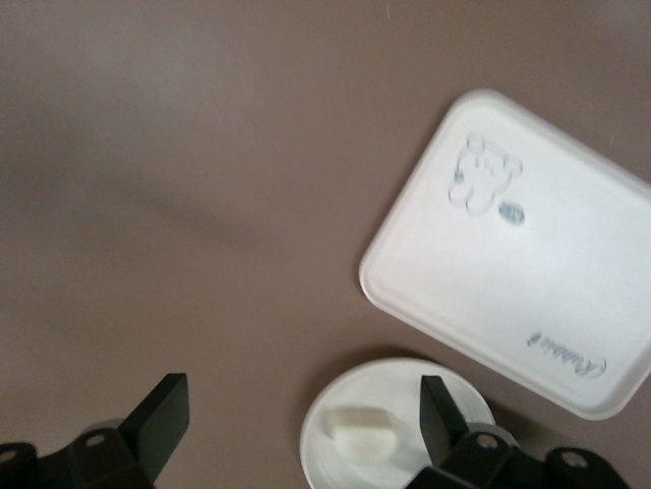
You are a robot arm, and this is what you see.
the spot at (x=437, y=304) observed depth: 388 millimeters
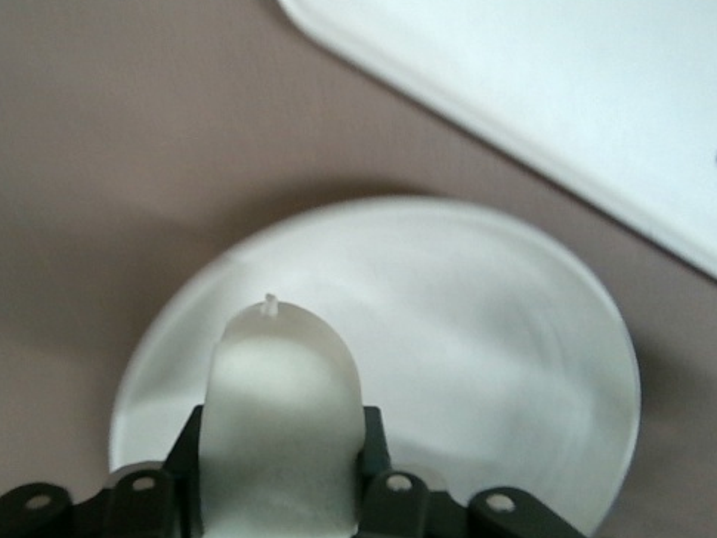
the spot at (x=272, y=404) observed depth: 123 millimeters
